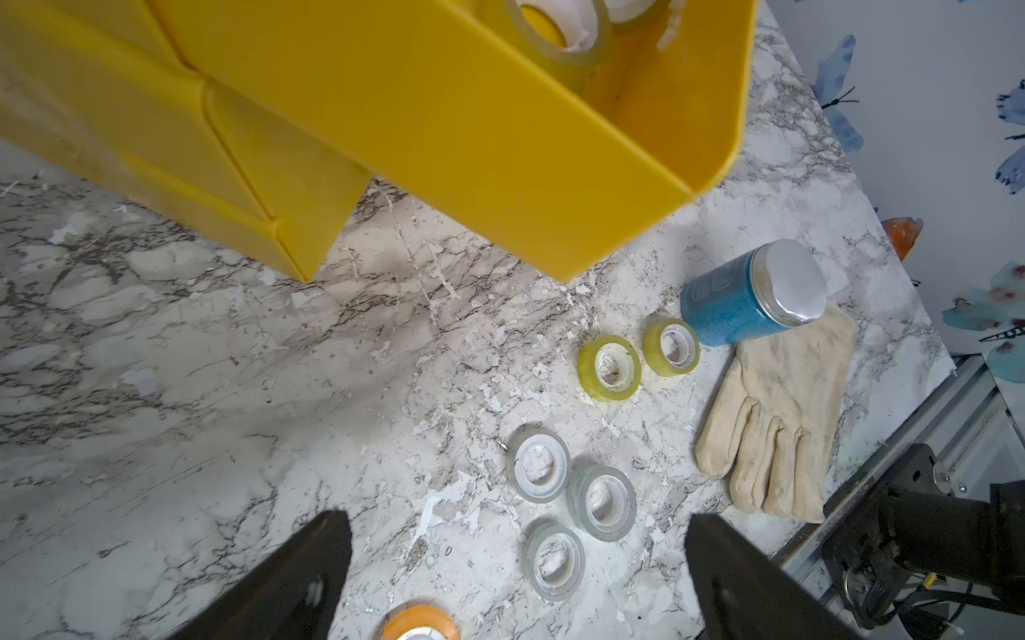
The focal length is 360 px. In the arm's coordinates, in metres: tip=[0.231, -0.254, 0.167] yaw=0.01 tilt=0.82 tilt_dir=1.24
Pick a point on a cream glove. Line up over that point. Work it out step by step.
Cream glove: at (778, 409)
Where the gripper would land: (438, 477)
Error right in the image ≈ 0.305 m
Error up in the image ≈ 0.046 m
Image right, in the arm's axes = (cos(yaw), sin(yaw)) = (cos(0.01), sin(0.01)) = (1.000, 0.010)
Image up, in the arm's axes = (-sin(yaw), cos(yaw)) = (-0.010, 1.000)
Move = error right * image right + error up * image up = 0.305 * (1.000, 0.010) + 0.046 * (-0.010, 1.000) = (0.305, 0.049) m
New position = tip + move = (0.231, -0.254) + (0.305, 0.049) = (0.536, -0.205) m
Distance to move = sqrt(0.305^2 + 0.049^2) = 0.309 m
Lined up already (within 0.02 m)? 0.309 >= 0.02, so no
